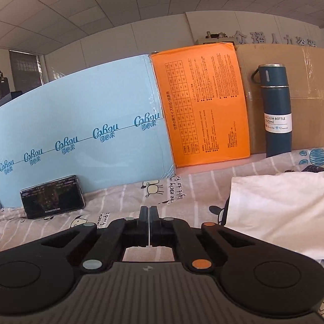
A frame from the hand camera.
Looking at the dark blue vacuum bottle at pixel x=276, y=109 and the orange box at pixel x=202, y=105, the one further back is the orange box.
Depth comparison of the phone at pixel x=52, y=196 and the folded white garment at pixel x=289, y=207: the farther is the phone.
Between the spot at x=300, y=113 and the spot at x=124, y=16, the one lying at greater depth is the spot at x=124, y=16.
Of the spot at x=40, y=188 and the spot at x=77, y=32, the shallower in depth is the spot at x=40, y=188.
